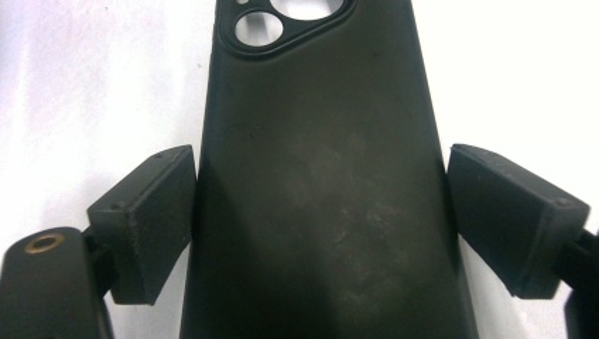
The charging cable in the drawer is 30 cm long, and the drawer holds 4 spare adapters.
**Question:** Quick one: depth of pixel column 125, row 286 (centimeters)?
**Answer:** 6.6

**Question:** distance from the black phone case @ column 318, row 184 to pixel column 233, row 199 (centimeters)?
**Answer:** 2.4

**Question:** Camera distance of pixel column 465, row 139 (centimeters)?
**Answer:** 11.0

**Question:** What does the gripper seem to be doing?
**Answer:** It seems to be grasping, or getting ready to grasp, a phone case by its sides.

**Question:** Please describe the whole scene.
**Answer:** A black phone case lies on a plain white surface, with its camera cutout at the top of the view. Two dark gripper fingers sit on either side of it. The case has some faint smudges on it.

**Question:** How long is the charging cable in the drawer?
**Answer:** The charging cable in the drawer is 30 cm long.

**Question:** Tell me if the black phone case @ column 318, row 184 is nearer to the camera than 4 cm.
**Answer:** No

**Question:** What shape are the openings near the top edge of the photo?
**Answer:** Round holes

